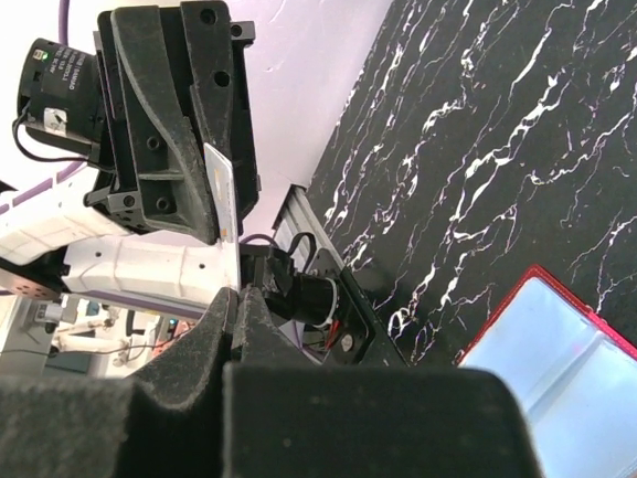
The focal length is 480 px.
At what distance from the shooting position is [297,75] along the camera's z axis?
779 millimetres

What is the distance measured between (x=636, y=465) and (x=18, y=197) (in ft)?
1.68

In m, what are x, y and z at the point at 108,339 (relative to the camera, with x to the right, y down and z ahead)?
(-0.671, 0.322, 1.460)

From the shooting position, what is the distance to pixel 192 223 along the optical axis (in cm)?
20.2

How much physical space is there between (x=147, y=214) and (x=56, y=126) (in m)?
0.11

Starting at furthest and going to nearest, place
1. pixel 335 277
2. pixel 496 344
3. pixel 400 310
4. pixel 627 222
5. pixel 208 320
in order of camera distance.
pixel 335 277 > pixel 400 310 > pixel 496 344 > pixel 627 222 > pixel 208 320

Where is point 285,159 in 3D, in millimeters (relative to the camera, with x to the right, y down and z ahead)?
(-61, -140, 845)

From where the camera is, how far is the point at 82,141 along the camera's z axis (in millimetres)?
289

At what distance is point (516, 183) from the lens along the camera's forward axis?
1.359 ft

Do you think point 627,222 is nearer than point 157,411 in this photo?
No

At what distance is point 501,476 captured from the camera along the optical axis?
1.20 inches

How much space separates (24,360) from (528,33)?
1027mm

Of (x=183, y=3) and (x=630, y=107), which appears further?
(x=630, y=107)

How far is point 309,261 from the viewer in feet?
2.21

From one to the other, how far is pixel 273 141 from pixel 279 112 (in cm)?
5.2

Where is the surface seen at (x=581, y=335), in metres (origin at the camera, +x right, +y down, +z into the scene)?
(0.165, 0.061, 0.322)

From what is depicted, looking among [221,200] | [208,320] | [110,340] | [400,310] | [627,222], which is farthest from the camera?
[110,340]

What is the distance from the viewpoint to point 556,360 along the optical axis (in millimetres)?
330

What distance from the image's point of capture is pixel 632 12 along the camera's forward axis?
36.4 cm

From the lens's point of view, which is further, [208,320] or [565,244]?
[565,244]

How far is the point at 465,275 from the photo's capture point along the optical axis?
1.436ft

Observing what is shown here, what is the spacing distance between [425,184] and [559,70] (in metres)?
0.16

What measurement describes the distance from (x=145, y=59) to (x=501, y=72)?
36.9 cm
